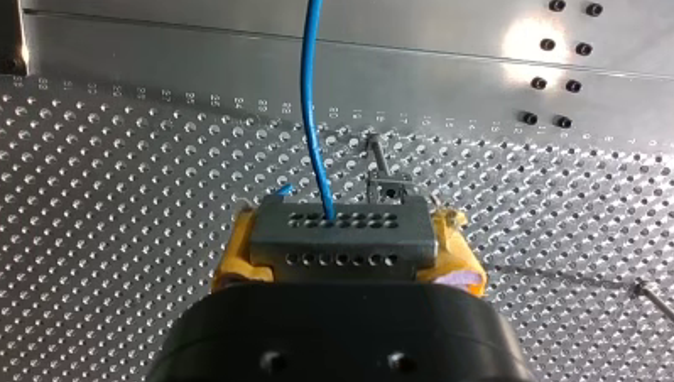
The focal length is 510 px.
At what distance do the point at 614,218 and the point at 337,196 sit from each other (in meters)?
0.27

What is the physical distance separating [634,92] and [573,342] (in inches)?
10.50

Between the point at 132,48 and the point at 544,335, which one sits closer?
the point at 132,48

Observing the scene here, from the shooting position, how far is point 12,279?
0.52 meters

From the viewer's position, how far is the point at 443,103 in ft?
1.48

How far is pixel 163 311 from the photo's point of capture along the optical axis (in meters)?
0.53

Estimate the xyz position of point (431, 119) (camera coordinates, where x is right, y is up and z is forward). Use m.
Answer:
(0.085, 0.064, 0.457)

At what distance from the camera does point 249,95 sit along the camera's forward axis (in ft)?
1.49

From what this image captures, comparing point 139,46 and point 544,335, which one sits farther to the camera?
point 544,335

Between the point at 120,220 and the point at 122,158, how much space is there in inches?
2.51

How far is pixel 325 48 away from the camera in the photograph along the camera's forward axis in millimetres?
437

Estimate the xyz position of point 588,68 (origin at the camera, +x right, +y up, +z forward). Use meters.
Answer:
(0.216, 0.105, 0.439)

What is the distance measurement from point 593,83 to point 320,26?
24.1 centimetres

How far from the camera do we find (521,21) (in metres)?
0.43

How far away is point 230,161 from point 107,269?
0.575 feet

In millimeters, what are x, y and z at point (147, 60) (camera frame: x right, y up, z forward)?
(-162, 112, 443)

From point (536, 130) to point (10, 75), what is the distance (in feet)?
1.52

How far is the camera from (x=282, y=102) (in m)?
0.45

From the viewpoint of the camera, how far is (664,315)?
1.734ft

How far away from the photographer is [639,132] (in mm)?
458

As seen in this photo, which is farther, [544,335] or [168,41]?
[544,335]
